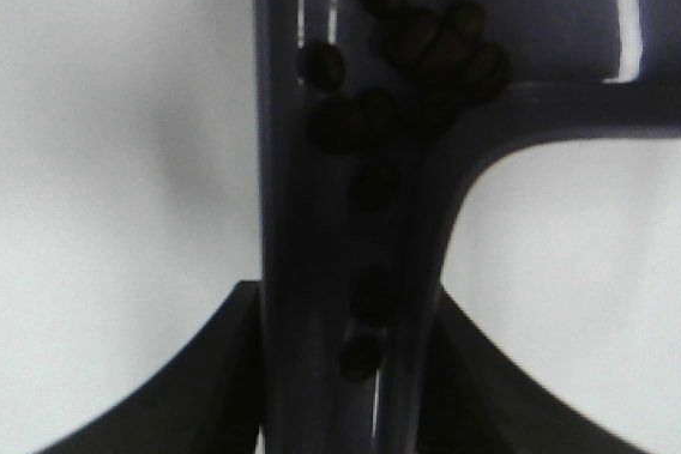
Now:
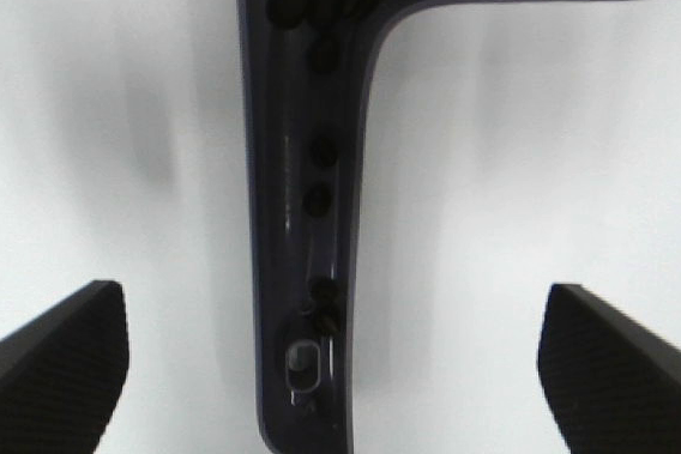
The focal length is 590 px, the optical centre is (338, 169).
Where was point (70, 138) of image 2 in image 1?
[58, 146]
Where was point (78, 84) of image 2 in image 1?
[64, 85]
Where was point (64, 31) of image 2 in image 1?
[43, 25]
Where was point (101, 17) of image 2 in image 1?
[86, 7]
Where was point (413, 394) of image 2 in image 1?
hidden
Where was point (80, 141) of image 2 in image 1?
[70, 150]
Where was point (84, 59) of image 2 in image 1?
[69, 56]
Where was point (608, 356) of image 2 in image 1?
on the gripper
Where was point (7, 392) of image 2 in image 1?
on the gripper
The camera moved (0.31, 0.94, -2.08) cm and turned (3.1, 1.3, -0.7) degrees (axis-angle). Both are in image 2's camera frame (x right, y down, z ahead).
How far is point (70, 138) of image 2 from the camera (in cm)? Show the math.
Same point in image 1: (58, 146)
Lens distortion: small
Without the rotation = (58, 146) rotated by (-3.1, -1.3, 0.7) degrees = (42, 174)
Disparity in y = 174 − 138 = 36 px
Pixels from centre = 174 − 169 = 5 px
Depth = (focal length × move down − pixels from centre × move ahead) / disparity = (590 × 0.94 − 5 × (-2.08)) / 36 = (554.6 − (-10.4)) / 36 = 565 / 36 = 15.7 cm
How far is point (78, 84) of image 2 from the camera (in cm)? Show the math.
Same point in image 1: (64, 85)
Lens distortion: small
Without the rotation = (64, 85) rotated by (-3.1, -1.3, 0.7) degrees = (50, 113)
Disparity in y = 113 − 84 = 29 px
Pixels from centre = 113 − 169 = -56 px
Depth = (focal length × move down − pixels from centre × move ahead) / disparity = (590 × 0.94 − (-56) × (-2.08)) / 29 = (554.6 − 116.48) / 29 = 438.12 / 29 = 15.1 cm
